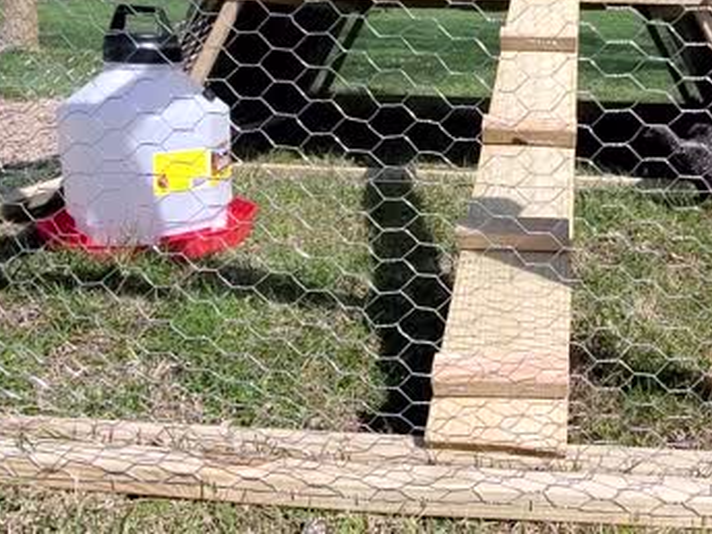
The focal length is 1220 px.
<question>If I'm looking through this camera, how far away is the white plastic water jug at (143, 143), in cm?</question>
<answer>about 207.1 cm</answer>
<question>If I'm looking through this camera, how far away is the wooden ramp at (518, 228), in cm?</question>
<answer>about 174.9 cm</answer>
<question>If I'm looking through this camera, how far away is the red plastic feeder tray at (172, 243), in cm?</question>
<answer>about 208.5 cm</answer>
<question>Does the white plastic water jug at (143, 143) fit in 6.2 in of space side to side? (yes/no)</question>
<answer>no</answer>
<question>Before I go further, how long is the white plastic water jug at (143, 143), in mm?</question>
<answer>about 405 mm</answer>
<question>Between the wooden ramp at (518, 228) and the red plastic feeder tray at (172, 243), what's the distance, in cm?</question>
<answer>about 68.6 cm</answer>
